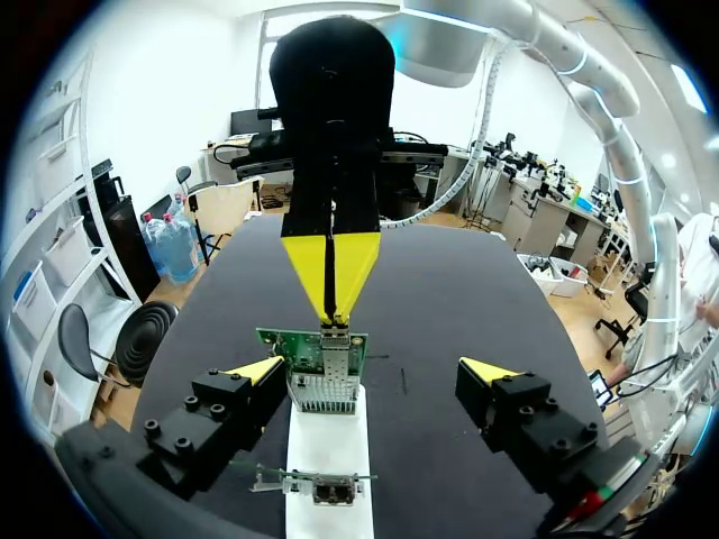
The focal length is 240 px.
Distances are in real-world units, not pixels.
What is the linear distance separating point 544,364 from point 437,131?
109.49 inches

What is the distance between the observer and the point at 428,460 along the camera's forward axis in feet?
0.605

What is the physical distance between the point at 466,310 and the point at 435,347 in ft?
0.328

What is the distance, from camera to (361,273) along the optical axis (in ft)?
0.351

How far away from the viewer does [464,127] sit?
2266mm

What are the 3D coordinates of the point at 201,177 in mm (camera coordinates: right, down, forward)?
(-1910, -1094, 2005)

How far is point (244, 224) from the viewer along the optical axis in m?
0.507

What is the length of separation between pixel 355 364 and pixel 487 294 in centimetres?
33.9

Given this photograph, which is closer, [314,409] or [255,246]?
[314,409]

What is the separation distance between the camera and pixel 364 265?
0.349 feet

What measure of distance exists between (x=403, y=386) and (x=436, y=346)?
7.9 cm

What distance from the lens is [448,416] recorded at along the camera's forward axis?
0.228m

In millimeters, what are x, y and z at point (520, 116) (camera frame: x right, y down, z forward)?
(1827, -1930, 1954)

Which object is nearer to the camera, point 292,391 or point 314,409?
point 292,391

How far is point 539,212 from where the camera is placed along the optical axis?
1.404 m

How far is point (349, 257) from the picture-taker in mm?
105

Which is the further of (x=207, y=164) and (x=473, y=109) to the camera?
(x=473, y=109)

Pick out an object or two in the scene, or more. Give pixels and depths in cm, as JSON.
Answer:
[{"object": "optical module", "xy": [335, 330], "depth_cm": 12.4}, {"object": "upright green board", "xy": [325, 357], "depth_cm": 13.6}]
